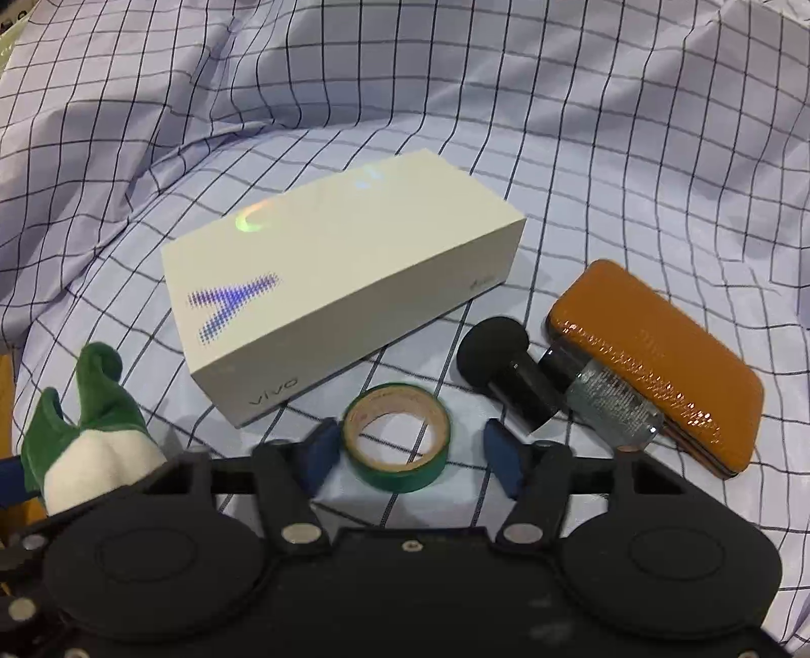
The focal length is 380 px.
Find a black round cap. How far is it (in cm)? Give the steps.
Position in the image: (487, 348)
Opposite edges: (460, 373), (518, 322)
Size in the image = √((518 - 460)² + (373 - 322)²) = 77 px
Physical size ≈ 3.6 cm
Depth = focal length · physical size / size in the image = 380 · 3.6 / 77 = 17.8 cm
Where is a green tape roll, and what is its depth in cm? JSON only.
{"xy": [389, 398], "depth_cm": 16.9}
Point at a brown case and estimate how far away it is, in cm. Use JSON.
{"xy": [710, 396], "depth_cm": 15.9}
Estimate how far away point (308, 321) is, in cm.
14.6
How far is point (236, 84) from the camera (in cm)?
29.8
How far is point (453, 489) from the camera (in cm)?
14.8
